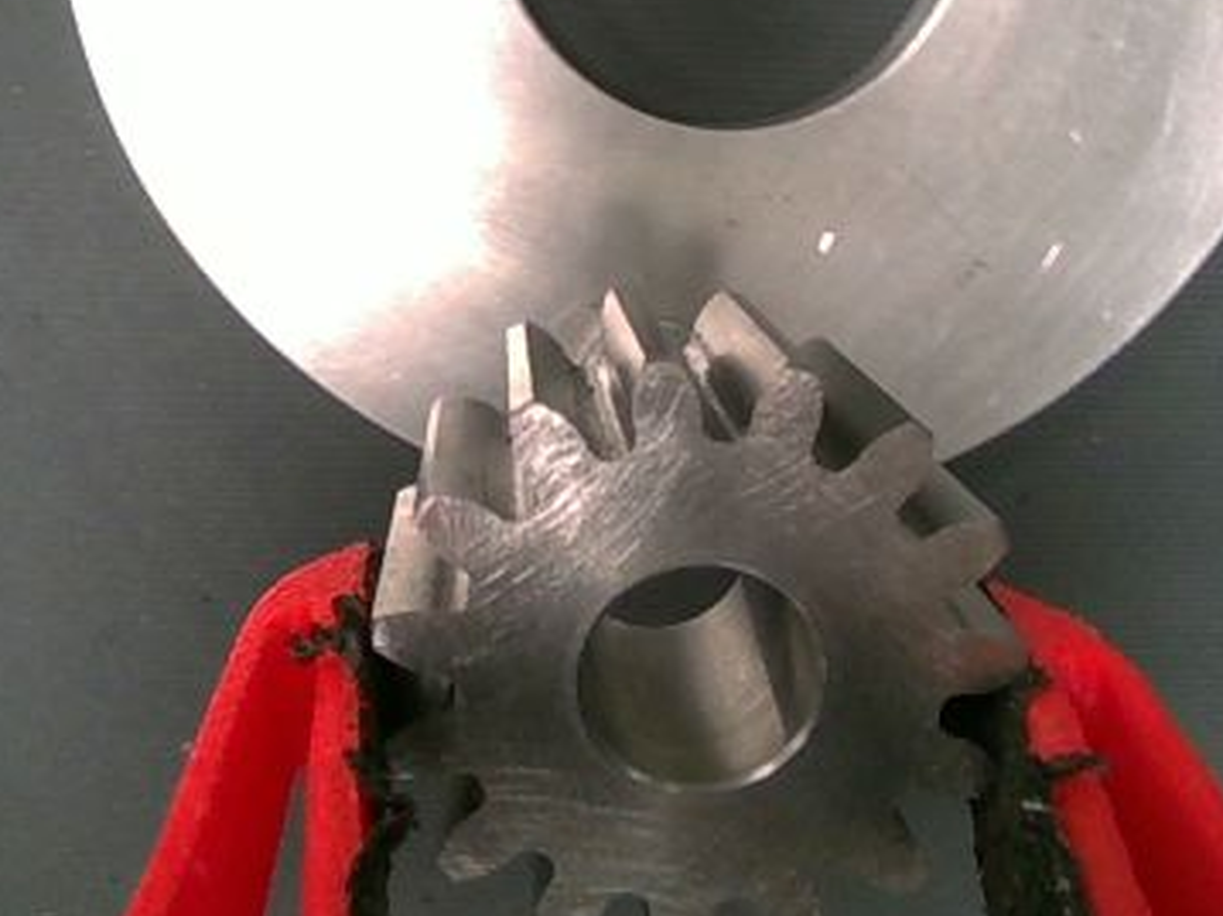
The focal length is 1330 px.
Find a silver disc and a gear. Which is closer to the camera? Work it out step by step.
Silver disc: at (353, 121), depth ≈ 13.8 cm
Gear: at (708, 733), depth ≈ 8.9 cm
Depths: 8.9 < 13.8
Closer to the camera: gear
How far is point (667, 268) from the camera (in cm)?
14.5
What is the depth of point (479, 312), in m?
0.144
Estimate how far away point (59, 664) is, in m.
0.154
